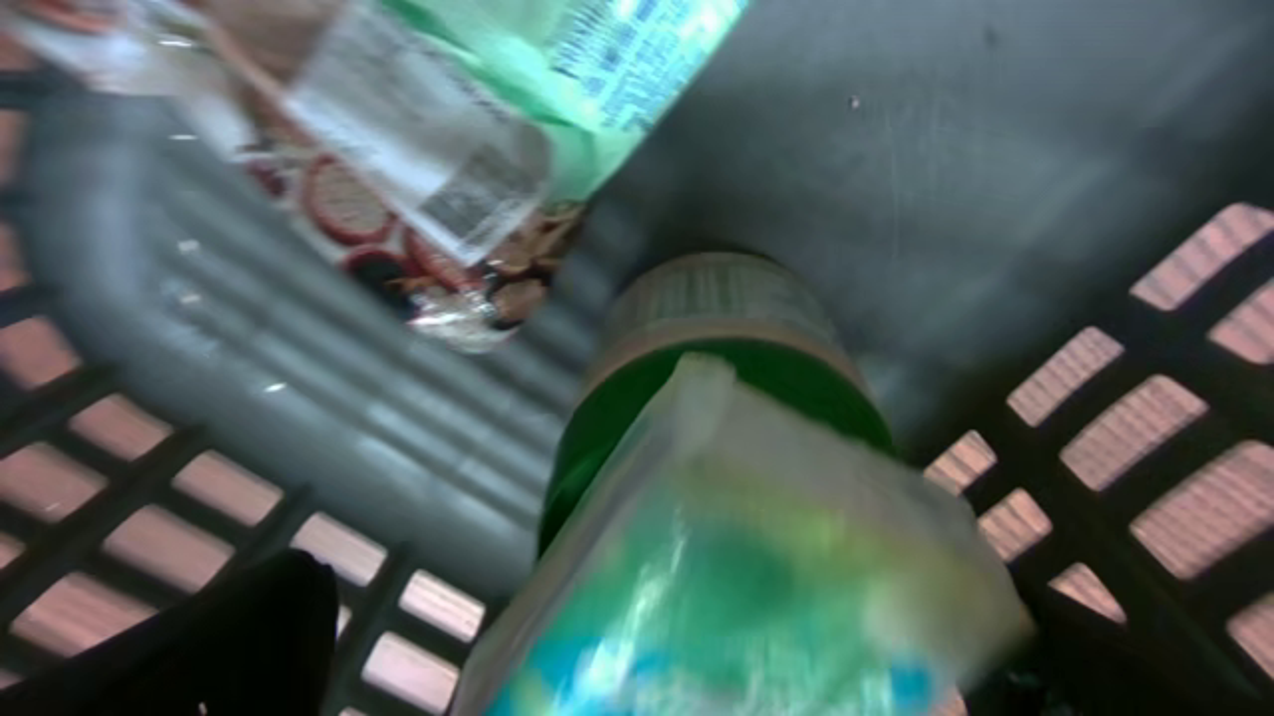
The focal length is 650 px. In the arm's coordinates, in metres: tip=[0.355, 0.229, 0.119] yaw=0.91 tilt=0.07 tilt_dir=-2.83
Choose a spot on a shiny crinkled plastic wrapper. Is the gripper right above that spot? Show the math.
Shiny crinkled plastic wrapper: at (771, 579)
Where the gripper would land: (632, 588)
Offset right in the image ≈ 0.016 m
Offset up in the image ≈ 0.019 m
Image right, in the arm's axes = (cos(yaw), sin(yaw)) = (cos(0.91), sin(0.91)) = (0.614, 0.790)
Image up, in the arm's axes = (-sin(yaw), cos(yaw)) = (-0.790, 0.614)
Move = offset right × image right + offset up × image up = 0.016 × (0.614, 0.790) + 0.019 × (-0.790, 0.614) = (-0.005, 0.024) m
Target = tip + move = (0.355, 0.229) + (-0.005, 0.024) = (0.350, 0.253) m
Length of the move = √((-0.005)² + 0.024²) = 0.025 m
Lined up (within 0.02 m)? 0.025 ≥ 0.02, so no
